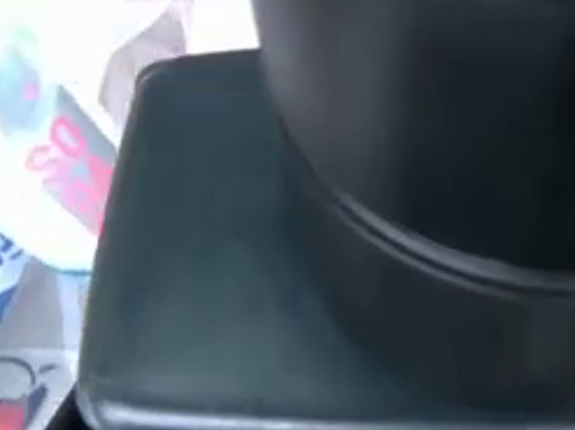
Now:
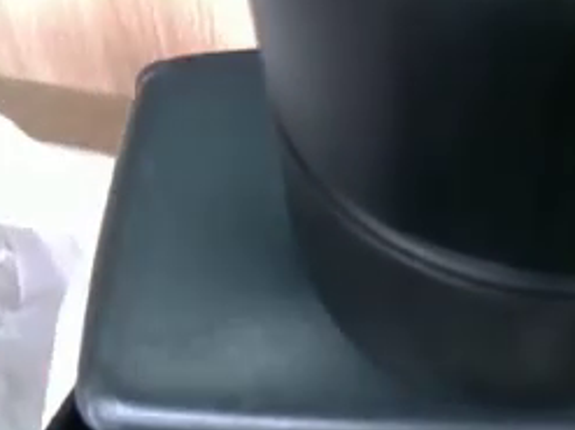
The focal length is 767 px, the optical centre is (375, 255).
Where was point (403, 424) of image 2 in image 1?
moved
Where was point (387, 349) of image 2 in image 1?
on the gripper
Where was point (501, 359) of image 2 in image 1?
on the gripper
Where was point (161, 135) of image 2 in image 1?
on the gripper
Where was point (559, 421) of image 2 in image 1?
on the gripper
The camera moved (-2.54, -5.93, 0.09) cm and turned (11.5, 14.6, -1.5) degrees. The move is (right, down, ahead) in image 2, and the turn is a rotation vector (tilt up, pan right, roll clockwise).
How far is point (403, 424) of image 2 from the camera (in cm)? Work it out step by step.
In image 1: it moved, so can't triangulate
Depth ≈ 6.7 cm
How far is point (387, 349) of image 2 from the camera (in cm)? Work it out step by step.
In image 1: it moves with the camera, so can't triangulate
Depth ≈ 6.5 cm
